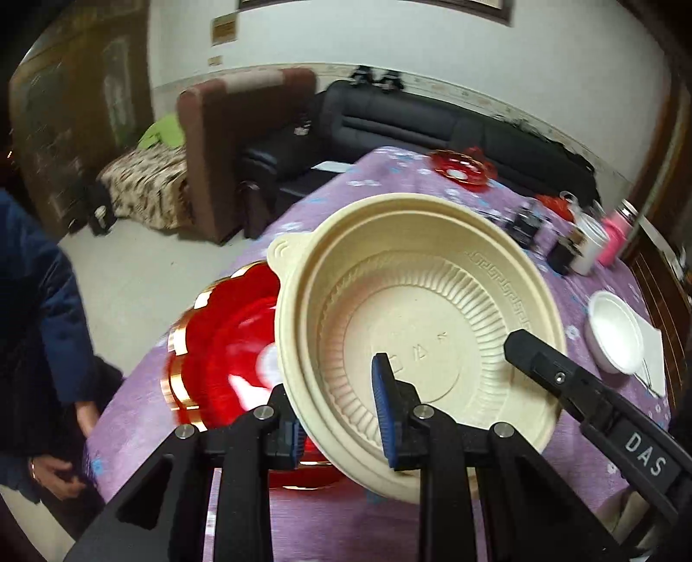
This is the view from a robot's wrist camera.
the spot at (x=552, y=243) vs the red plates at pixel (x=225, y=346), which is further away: the spot at (x=552, y=243)
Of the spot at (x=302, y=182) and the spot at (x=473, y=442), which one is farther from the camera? the spot at (x=302, y=182)
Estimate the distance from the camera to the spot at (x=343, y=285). about 5.1 inches
